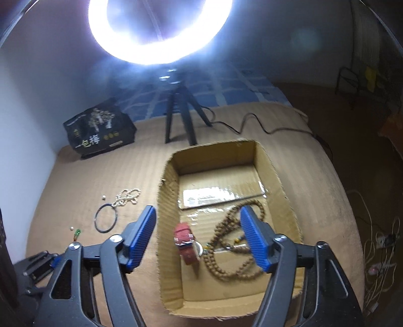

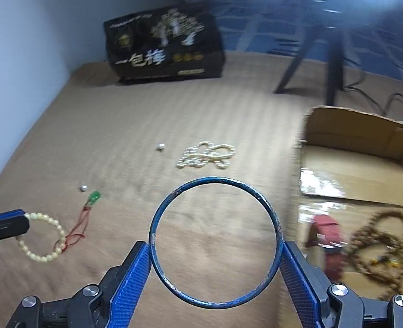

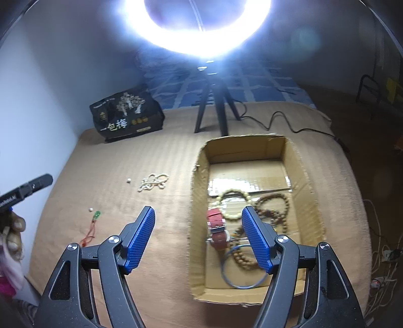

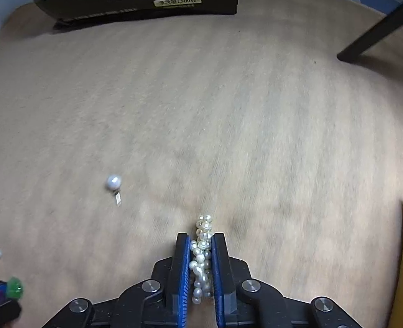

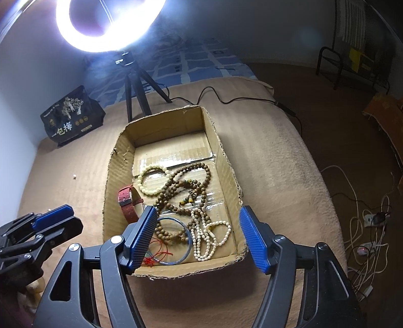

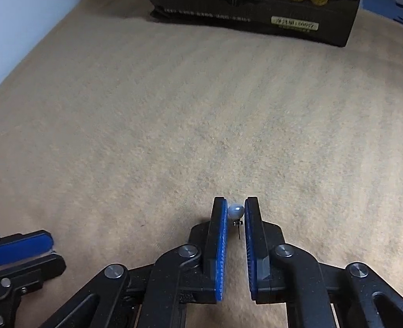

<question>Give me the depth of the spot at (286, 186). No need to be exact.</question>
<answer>140 millimetres</answer>
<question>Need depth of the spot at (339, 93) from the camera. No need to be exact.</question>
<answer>164 millimetres</answer>
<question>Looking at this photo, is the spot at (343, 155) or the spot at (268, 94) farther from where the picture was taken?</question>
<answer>the spot at (268, 94)</answer>
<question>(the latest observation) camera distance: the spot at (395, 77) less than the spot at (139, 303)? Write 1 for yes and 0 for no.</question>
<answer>0</answer>
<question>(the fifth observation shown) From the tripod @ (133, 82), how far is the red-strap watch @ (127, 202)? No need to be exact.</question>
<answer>253 millimetres</answer>
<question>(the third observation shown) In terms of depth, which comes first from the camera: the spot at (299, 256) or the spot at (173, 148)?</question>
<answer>the spot at (299, 256)</answer>
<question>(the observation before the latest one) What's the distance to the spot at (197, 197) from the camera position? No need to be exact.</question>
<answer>236 millimetres</answer>
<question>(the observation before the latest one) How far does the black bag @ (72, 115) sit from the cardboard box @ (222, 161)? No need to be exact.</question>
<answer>489 millimetres</answer>
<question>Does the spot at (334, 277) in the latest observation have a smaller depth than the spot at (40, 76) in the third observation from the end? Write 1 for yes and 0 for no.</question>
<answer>1</answer>
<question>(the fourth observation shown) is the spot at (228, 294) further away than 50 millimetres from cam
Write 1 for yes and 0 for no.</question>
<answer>1</answer>
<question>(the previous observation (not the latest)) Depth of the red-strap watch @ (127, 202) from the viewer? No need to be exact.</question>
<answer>185 millimetres</answer>
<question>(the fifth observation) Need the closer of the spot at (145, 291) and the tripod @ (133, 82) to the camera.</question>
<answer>the spot at (145, 291)</answer>
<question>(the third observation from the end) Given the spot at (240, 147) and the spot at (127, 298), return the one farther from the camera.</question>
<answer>the spot at (240, 147)</answer>
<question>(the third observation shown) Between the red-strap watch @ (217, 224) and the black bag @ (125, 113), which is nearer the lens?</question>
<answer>the red-strap watch</answer>
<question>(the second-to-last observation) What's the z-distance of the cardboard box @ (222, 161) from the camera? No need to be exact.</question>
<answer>218 millimetres</answer>
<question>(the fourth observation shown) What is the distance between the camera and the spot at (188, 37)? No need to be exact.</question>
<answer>191 millimetres</answer>
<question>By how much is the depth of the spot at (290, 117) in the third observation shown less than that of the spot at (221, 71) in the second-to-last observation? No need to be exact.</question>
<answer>154 millimetres</answer>
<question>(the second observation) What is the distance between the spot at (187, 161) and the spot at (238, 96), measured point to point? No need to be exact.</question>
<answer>153 millimetres</answer>
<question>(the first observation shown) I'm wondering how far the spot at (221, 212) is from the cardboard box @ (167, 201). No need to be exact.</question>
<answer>91 millimetres</answer>
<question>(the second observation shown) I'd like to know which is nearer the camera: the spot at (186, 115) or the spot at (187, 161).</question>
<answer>the spot at (187, 161)</answer>
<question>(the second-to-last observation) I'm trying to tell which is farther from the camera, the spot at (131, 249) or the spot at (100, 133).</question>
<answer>the spot at (100, 133)</answer>
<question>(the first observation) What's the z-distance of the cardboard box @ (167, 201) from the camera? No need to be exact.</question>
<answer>241 millimetres</answer>
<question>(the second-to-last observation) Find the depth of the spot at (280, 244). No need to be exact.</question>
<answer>67 millimetres</answer>
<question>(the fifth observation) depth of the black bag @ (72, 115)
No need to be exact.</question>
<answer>357 millimetres</answer>
